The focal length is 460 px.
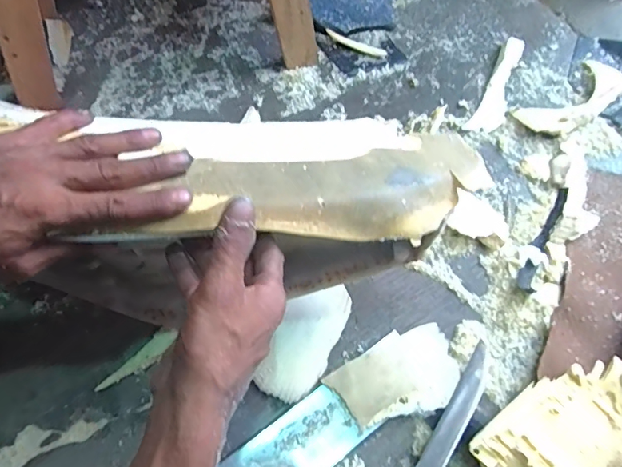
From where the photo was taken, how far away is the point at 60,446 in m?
0.499

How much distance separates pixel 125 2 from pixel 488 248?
2.420ft

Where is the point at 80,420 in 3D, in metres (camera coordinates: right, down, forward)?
(-0.255, 0.206, 0.511)

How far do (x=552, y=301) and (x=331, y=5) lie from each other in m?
0.599

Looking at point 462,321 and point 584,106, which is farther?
point 584,106

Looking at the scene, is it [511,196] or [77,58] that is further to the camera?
[77,58]

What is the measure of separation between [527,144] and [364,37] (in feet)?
1.076

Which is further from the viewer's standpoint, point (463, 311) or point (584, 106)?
point (584, 106)

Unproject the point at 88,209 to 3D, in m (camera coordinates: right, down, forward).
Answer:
(-0.142, -0.015, 0.294)

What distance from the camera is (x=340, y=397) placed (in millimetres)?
525

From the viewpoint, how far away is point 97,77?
0.740 meters

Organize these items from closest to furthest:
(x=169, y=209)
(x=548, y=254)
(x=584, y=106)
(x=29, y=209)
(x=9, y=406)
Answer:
(x=29, y=209), (x=169, y=209), (x=9, y=406), (x=548, y=254), (x=584, y=106)

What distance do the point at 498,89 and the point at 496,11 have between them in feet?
0.633

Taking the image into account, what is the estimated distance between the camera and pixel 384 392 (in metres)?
0.518

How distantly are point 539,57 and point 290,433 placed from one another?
0.726m

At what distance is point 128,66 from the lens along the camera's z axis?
74.9 centimetres

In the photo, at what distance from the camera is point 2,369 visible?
1.739 feet

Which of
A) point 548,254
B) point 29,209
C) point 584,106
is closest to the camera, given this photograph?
point 29,209

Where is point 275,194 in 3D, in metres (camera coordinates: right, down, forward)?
(-0.027, -0.029, 0.348)

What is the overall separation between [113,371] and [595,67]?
0.861m

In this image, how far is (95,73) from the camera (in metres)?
0.743

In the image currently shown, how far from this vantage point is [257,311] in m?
0.294

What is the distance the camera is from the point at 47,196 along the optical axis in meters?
0.285
